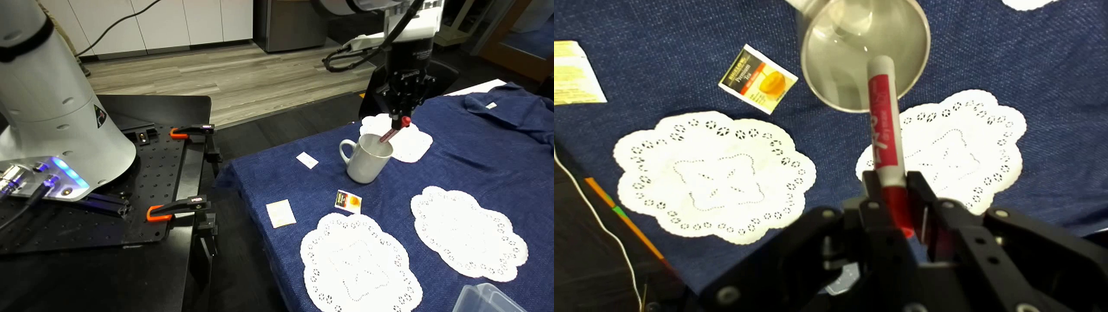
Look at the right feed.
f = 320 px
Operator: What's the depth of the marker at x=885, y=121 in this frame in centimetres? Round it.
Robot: 18 cm.
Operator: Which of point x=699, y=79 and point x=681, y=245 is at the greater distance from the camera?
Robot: Point x=681, y=245.
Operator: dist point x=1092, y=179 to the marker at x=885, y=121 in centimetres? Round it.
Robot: 57 cm.
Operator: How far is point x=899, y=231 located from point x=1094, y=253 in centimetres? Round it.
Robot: 6 cm.
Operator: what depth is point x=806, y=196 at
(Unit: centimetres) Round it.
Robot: 47 cm.
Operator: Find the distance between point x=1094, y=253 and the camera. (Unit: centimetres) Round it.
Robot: 10 cm.
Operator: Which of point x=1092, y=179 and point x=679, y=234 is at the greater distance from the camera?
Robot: Point x=1092, y=179.
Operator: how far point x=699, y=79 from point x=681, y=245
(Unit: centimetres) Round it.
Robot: 29 cm.
